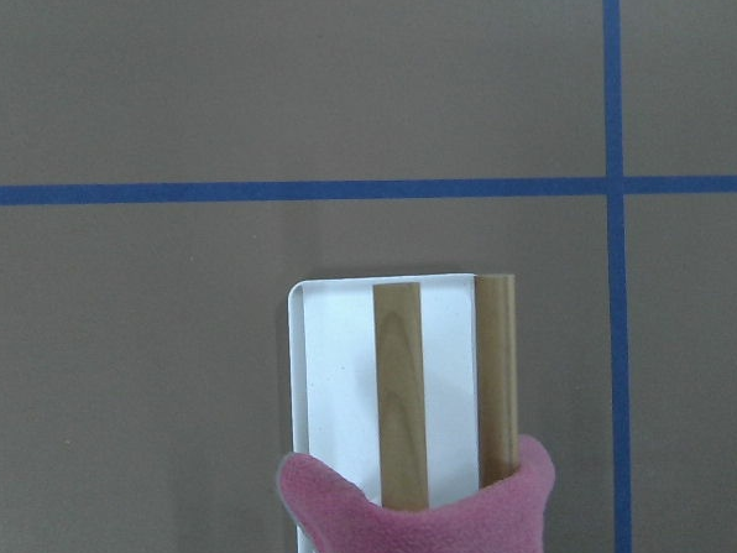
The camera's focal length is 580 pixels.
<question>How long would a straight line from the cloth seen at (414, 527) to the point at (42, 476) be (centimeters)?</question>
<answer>21.7 centimeters</answer>
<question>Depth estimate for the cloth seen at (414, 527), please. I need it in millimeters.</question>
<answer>173 millimeters</answer>
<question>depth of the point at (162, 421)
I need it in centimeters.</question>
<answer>29.8 centimeters</answer>
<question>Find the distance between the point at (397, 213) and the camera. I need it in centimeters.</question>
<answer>31.1 centimeters</answer>
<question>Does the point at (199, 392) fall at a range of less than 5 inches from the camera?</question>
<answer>Nope</answer>
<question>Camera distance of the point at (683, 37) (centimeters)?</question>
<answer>32.9 centimeters</answer>
